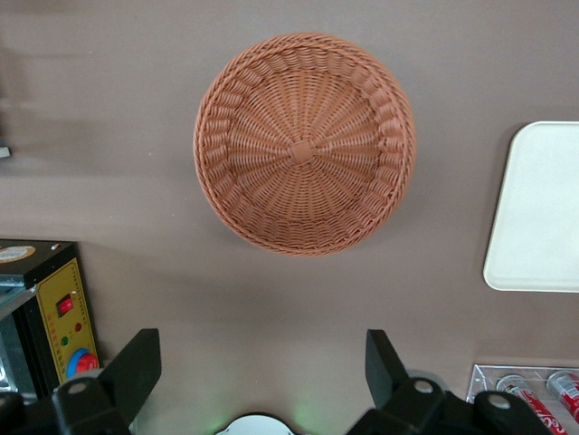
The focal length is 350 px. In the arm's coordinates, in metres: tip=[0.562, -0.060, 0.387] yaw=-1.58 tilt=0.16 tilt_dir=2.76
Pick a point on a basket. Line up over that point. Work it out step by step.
Basket: pixel (304, 144)
Going straight down, the gripper lands at: (297, 178)
Offset right in the picture ≈ 0.011 m
Offset up in the picture ≈ 0.049 m
Picture right, in the arm's axes = (cos(yaw), sin(yaw)) = (cos(-1.58), sin(-1.58)) = (-0.009, -1.000)
Picture up, in the arm's axes = (-sin(yaw), cos(yaw)) = (1.000, -0.009)
Move = offset right · picture right + offset up · picture up = 0.011 · (-0.009, -1.000) + 0.049 · (1.000, -0.009) = (0.049, -0.011) m
Goal = tip + move = (0.562, -0.060) + (0.049, -0.011) = (0.611, -0.071) m
Length of the move = √(0.049² + (-0.011)²) = 0.050 m
Lined up already (within 0.02 m)? 0.050 ≥ 0.02, so no
